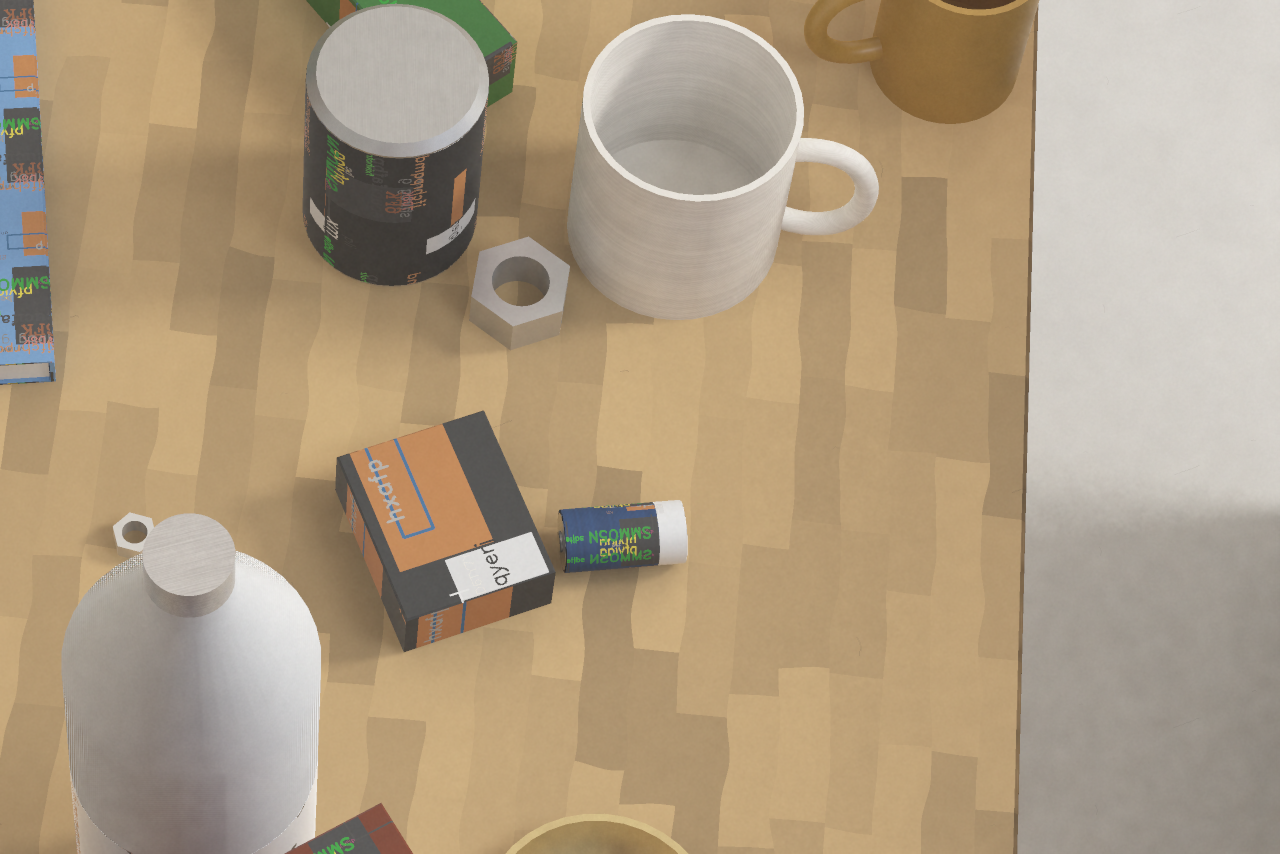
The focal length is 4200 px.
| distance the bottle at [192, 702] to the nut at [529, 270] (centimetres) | 43 |
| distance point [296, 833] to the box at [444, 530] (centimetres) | 22 |
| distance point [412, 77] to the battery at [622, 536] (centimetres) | 20 |
